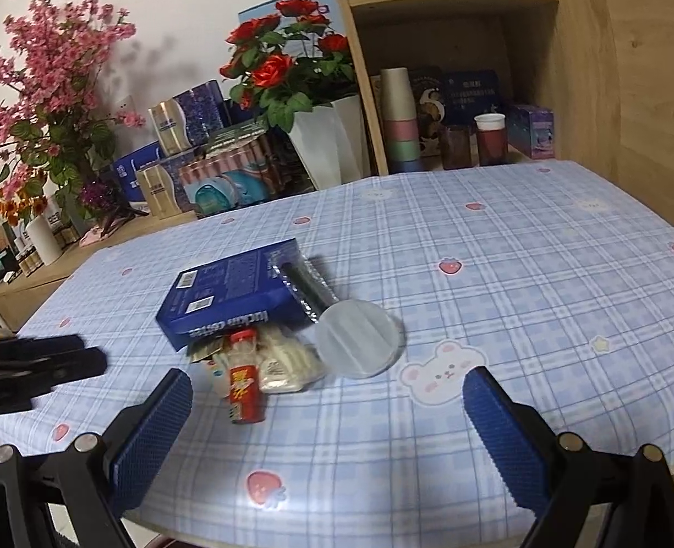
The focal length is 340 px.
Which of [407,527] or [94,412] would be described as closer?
[407,527]

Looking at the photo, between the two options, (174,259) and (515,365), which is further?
(174,259)

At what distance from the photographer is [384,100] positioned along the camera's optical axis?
584 mm

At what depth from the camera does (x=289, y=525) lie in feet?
0.544

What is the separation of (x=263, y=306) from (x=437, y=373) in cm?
15.4

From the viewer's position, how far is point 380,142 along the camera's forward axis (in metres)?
0.588

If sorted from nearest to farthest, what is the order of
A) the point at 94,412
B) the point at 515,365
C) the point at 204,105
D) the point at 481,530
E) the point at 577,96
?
1. the point at 481,530
2. the point at 515,365
3. the point at 94,412
4. the point at 577,96
5. the point at 204,105

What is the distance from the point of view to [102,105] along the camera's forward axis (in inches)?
35.46

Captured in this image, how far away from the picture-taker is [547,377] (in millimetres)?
204

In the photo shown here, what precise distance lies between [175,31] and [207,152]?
485 millimetres

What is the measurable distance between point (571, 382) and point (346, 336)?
0.178 m

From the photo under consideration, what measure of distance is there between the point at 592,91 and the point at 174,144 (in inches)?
40.32

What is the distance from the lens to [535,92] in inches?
24.82

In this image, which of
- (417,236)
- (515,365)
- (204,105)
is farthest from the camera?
(204,105)

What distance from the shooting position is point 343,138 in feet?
2.034

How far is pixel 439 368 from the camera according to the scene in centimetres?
24.1

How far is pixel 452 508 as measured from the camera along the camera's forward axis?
0.152 metres

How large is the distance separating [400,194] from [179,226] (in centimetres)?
48.3

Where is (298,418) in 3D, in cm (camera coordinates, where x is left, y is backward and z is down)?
(2.8, -23.1, 10.5)

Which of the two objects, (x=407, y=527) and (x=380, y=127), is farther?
(x=380, y=127)

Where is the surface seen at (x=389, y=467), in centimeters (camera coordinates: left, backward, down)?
(-3.3, -18.3, 11.9)

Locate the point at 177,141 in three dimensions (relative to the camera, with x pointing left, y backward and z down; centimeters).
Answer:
(43.9, -81.5, -36.8)

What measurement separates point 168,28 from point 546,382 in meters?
1.227
